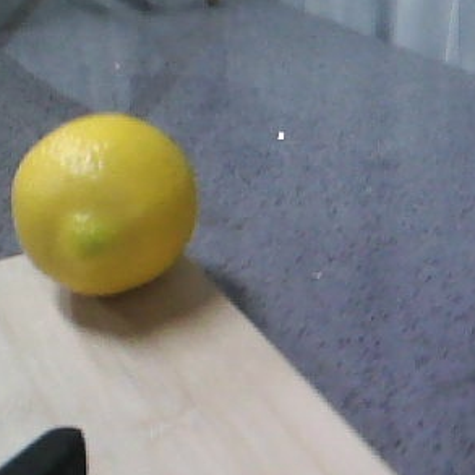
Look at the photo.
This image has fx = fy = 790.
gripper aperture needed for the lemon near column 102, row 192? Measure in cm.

~6.5 cm

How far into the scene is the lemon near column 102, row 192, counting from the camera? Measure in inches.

~10.5 in

